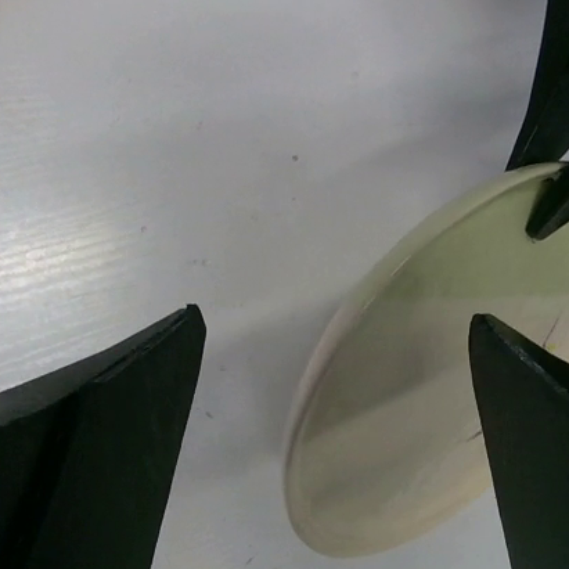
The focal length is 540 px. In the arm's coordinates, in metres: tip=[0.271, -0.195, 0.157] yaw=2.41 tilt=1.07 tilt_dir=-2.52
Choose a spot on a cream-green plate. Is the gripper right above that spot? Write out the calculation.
Cream-green plate: at (384, 452)
Where the gripper would land: (246, 327)
Offset right in the image ~ 0.056 m
Offset up in the image ~ -0.057 m
Image right, in the arm's axes = (cos(yaw), sin(yaw)) = (cos(2.41), sin(2.41)) = (-0.744, 0.668)
Image up, in the arm's axes = (-sin(yaw), cos(yaw)) = (-0.668, -0.744)
Move = offset right * image right + offset up * image up = 0.056 * (-0.744, 0.668) + (-0.057) * (-0.668, -0.744) = (-0.004, 0.080) m
Target = tip + move = (0.271, -0.195) + (-0.004, 0.080) = (0.267, -0.115) m
Distance to move = sqrt((-0.004)**2 + 0.080**2) = 0.080 m
Lined up (within 0.02 m)? 0.080 >= 0.02, so no
